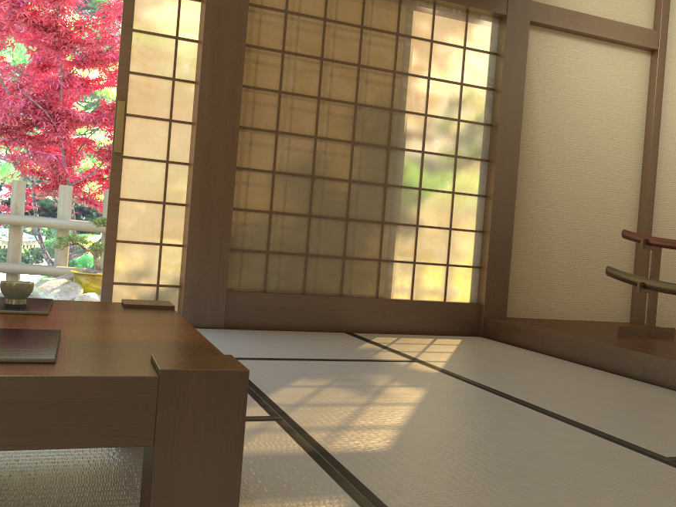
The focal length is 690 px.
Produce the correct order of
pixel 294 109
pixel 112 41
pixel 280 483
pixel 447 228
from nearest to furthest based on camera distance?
pixel 280 483
pixel 294 109
pixel 447 228
pixel 112 41

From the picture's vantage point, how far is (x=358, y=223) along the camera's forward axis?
4471 mm

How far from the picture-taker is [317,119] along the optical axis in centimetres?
434

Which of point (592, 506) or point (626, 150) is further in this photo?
point (626, 150)

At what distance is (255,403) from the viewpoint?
228 centimetres

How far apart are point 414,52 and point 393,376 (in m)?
2.49

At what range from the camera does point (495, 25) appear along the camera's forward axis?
4776mm

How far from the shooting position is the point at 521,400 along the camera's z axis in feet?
8.75

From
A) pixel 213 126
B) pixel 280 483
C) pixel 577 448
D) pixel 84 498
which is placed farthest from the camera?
pixel 213 126

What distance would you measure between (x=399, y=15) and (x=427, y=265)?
1673mm

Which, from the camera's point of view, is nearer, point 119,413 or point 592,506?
point 119,413

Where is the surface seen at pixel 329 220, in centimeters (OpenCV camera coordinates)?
(-5, -21, 440)

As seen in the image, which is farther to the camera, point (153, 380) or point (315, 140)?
point (315, 140)

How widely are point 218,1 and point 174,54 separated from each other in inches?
16.4

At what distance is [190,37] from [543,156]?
2.58m

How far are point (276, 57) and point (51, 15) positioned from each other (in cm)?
285

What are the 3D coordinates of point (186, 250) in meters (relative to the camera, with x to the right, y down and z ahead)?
(-0.88, -0.02, 4.00)

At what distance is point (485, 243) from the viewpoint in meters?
4.75

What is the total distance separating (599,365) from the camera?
3672 millimetres

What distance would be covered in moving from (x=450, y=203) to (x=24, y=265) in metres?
3.88

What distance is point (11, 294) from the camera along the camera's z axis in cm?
161

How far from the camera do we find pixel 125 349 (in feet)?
3.82

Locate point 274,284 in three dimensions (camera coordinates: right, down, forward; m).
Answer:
(-0.40, 0.19, 4.29)
